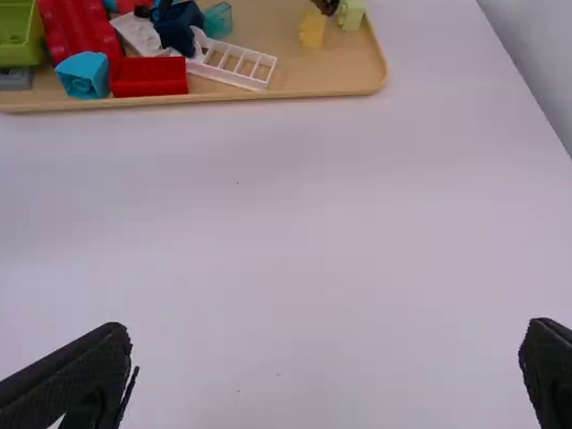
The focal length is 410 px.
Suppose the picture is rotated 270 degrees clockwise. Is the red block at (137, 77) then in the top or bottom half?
bottom
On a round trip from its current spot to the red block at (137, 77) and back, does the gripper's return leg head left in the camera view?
no
